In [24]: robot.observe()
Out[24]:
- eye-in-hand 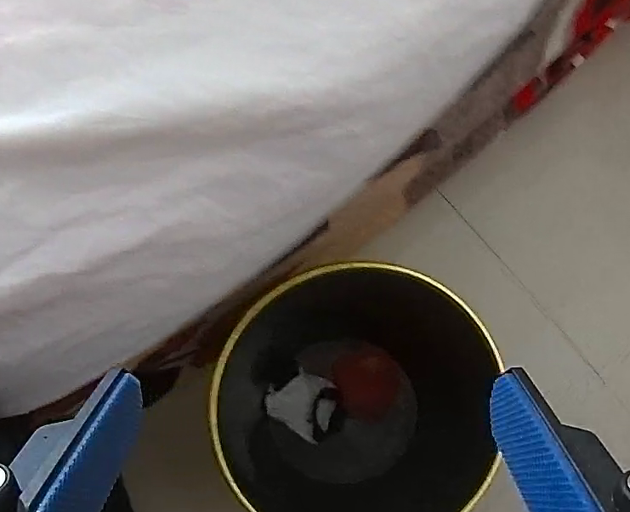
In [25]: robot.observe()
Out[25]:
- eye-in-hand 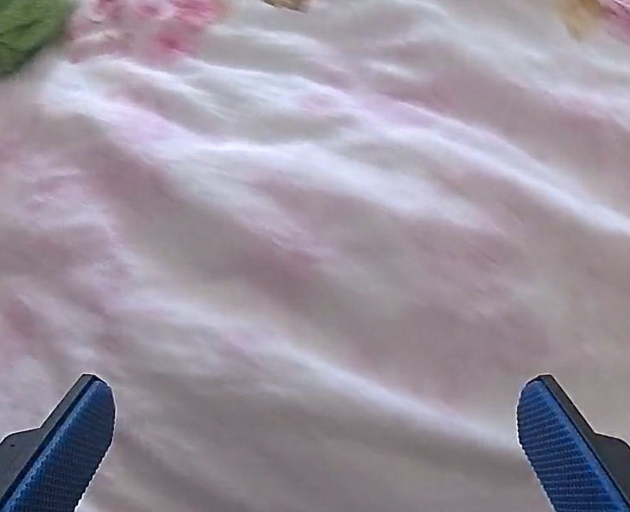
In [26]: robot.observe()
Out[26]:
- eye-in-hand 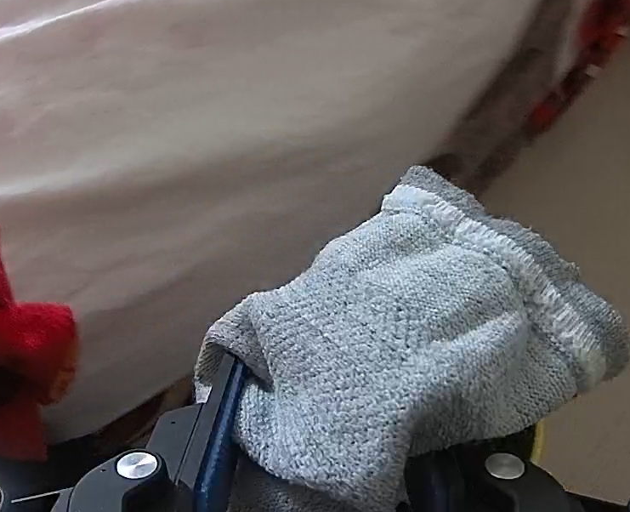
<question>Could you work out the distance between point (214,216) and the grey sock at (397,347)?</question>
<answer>18.5 centimeters</answer>
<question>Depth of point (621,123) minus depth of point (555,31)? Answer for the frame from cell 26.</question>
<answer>28.8 centimeters</answer>
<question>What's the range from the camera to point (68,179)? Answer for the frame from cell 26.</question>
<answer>23.5 centimeters</answer>
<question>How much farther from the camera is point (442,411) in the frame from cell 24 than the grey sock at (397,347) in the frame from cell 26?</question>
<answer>45.7 centimeters</answer>
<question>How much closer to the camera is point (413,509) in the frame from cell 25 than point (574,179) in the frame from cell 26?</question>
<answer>52.9 centimeters</answer>
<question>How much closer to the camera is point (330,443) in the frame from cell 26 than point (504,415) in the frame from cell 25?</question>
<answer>11.5 centimeters</answer>
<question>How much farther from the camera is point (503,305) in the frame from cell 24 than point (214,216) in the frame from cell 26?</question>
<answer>40.8 centimeters</answer>
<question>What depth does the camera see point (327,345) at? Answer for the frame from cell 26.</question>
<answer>9.2 centimeters</answer>
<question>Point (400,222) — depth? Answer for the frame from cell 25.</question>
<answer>20.3 centimeters</answer>
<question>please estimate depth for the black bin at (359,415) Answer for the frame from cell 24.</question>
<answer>60.3 centimeters</answer>
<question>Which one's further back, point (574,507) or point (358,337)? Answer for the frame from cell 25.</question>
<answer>Point (358,337)</answer>
